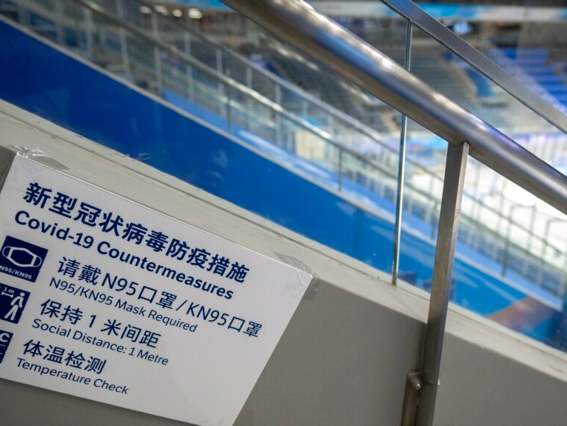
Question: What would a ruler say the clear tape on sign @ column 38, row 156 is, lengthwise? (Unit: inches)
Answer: about 3.1 inches

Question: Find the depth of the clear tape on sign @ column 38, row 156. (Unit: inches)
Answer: about 27.9 inches

